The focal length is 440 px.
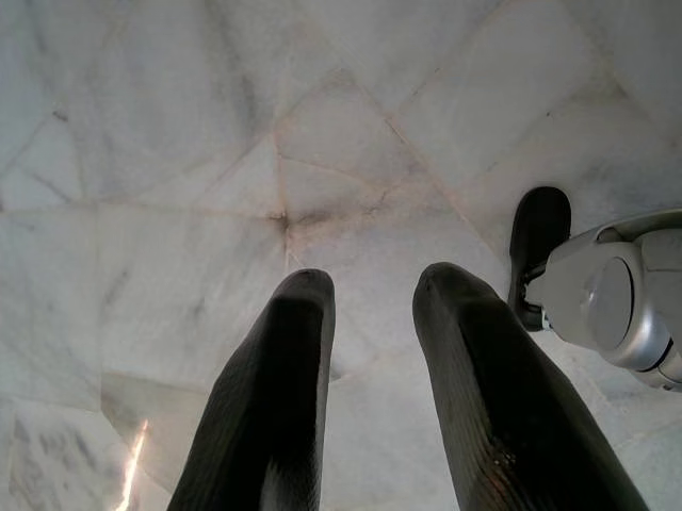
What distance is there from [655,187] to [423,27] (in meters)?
0.39

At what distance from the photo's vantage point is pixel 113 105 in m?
0.78

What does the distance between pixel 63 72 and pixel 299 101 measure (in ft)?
1.62

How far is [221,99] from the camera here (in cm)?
70.8

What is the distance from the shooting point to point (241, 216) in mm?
724

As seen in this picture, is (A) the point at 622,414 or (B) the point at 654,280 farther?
(A) the point at 622,414

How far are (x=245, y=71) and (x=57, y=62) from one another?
409mm

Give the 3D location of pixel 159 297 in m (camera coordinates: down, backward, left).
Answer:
(0.081, -0.794, 0.338)

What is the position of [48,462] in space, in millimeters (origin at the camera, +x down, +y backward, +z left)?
(447, -924, 631)

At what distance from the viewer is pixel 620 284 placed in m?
0.26

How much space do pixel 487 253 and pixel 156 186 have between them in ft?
1.86

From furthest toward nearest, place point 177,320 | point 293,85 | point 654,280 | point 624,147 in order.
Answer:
point 177,320 > point 293,85 > point 624,147 > point 654,280

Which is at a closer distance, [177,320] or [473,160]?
[473,160]

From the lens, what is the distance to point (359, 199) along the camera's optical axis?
670mm

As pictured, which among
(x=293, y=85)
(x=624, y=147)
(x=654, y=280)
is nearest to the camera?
(x=654, y=280)

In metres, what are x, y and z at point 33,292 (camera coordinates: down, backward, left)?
(0.079, -0.881, 0.633)

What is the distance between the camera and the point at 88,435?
88.6 cm

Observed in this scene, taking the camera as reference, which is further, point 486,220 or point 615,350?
point 486,220

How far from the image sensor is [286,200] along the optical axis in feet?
2.30

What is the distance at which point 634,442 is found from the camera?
63.1cm

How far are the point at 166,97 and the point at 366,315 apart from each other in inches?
19.57

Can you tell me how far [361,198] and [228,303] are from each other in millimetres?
297

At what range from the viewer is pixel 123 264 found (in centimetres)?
80.9
